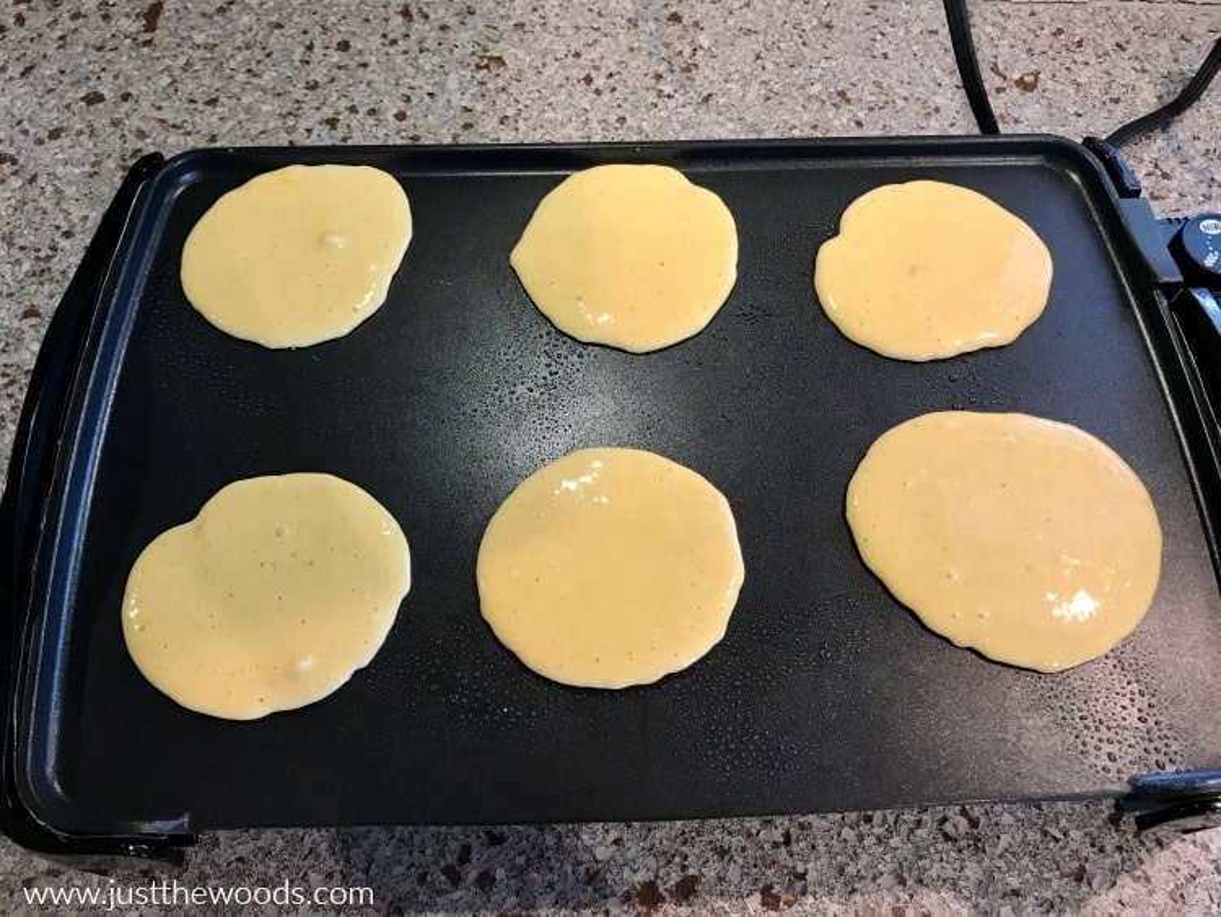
What's the depth of the round pancake at x=1010, y=535 in this frame?
A. 54.3cm
B. 80.4cm
C. 119.0cm
D. 36.7cm
A.

What's the depth of the point at x=210, y=435 in this frame?
A. 56.0cm
B. 28.9cm
C. 210.6cm
D. 108.6cm
A.

What's the depth of the point at x=1115, y=122 in this frame?
A. 72.2cm
B. 132.0cm
A.

What's the depth of the point at x=225, y=600 in this frame?
A. 94.4cm
B. 52.8cm
B.

